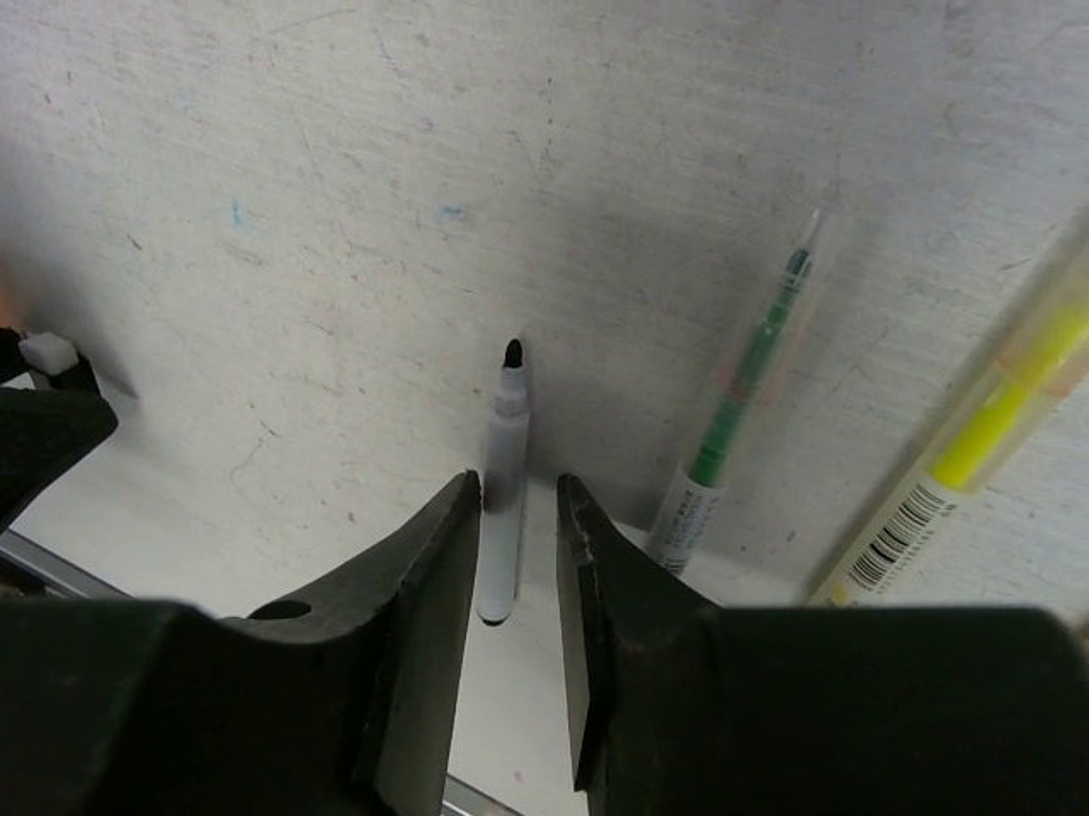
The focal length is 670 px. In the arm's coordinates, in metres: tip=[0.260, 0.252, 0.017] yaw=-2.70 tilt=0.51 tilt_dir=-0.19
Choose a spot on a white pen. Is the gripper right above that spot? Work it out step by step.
White pen: at (507, 424)
Spot straight below the gripper: (516, 492)
Gap right in the image ≈ -0.001 m
Gap up in the image ≈ 0.019 m
Image right, in the arm's axes = (cos(yaw), sin(yaw)) = (cos(-2.70), sin(-2.70)) = (-0.904, -0.427)
Image up, in the arm's axes = (-sin(yaw), cos(yaw)) = (0.427, -0.904)
Move = gap right × image right + gap up × image up = -0.001 × (-0.904, -0.427) + 0.019 × (0.427, -0.904) = (0.009, -0.017) m
New position = tip + move = (0.260, 0.252) + (0.009, -0.017) = (0.269, 0.235) m
Distance to move = √(0.009² + (-0.017)²) = 0.019 m
Lined up (within 0.02 m)? 0.019 < 0.02, so yes
